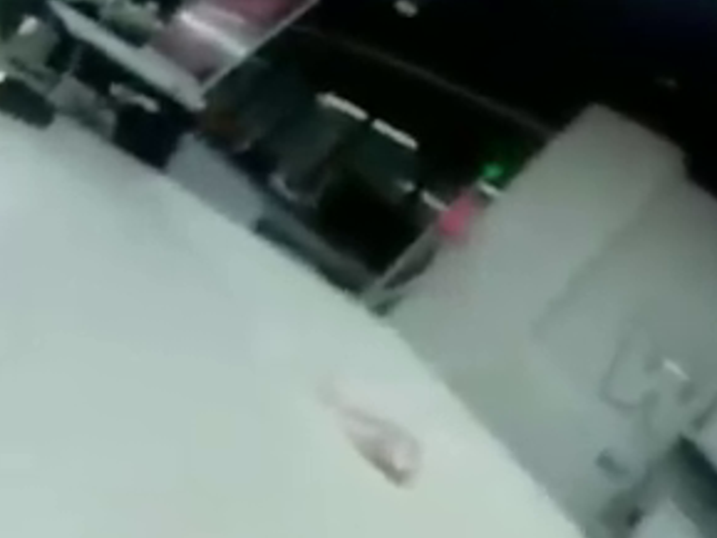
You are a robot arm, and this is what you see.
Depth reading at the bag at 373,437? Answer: Approx. 0.43 m.
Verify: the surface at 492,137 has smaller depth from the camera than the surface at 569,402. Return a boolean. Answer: False
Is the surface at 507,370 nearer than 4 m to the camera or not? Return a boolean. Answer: True
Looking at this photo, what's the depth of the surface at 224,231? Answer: Approx. 0.83 m.
